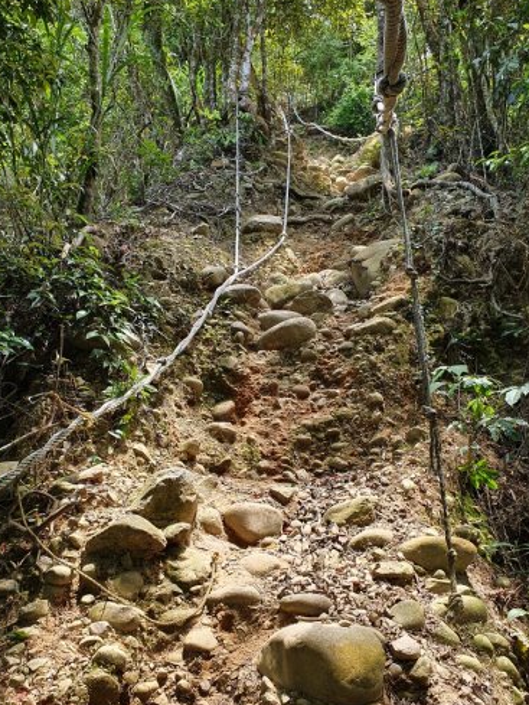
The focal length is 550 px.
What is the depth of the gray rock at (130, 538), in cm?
201.8
